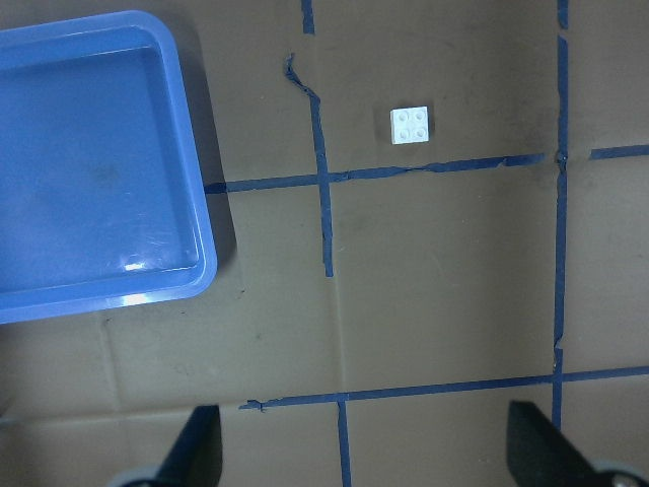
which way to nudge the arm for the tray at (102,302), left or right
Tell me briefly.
To bring the tool in line with the tray at (102,302), nudge it left.
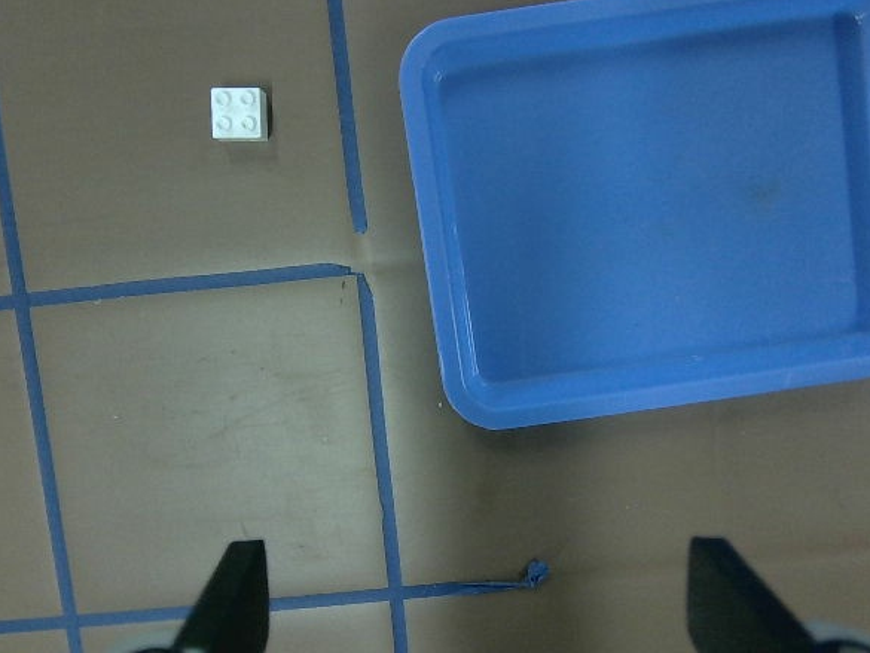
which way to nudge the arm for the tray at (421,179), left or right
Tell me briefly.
To bring the tool in line with the tray at (421,179), nudge it left.
